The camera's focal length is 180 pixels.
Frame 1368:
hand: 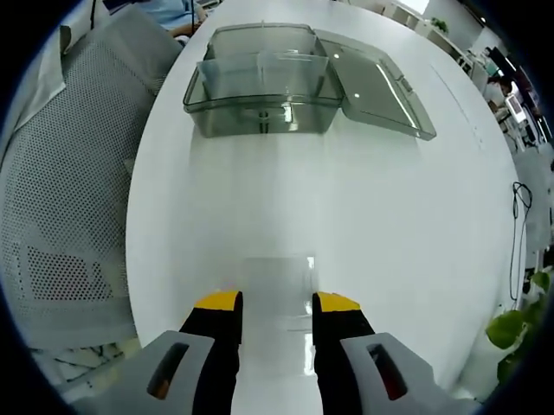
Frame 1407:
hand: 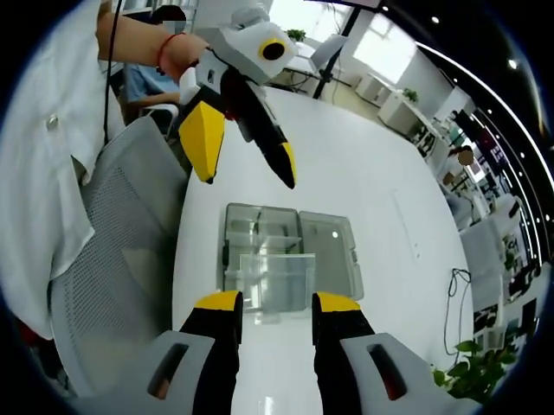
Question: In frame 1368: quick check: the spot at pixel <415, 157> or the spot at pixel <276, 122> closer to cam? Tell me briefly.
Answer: The spot at pixel <276, 122>.

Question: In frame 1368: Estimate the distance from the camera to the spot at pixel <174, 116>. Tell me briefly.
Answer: It's 0.152 metres away.

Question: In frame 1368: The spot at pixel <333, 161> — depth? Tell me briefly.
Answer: The camera is 0.145 metres from the spot at pixel <333, 161>.

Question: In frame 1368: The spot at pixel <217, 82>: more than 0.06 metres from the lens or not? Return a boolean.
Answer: True

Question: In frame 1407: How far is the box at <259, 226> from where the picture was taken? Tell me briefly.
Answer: About 0.319 metres.

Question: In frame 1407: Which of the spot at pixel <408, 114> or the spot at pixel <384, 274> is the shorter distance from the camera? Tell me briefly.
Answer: It looks like the spot at pixel <384, 274> is nearer.

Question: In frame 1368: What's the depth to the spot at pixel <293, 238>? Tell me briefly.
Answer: Maybe 0.131 metres.

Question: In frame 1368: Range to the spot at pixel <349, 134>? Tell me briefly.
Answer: Its depth is about 0.152 metres.

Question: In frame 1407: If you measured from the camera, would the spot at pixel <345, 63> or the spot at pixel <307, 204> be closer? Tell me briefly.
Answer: That's the spot at pixel <307, 204>.

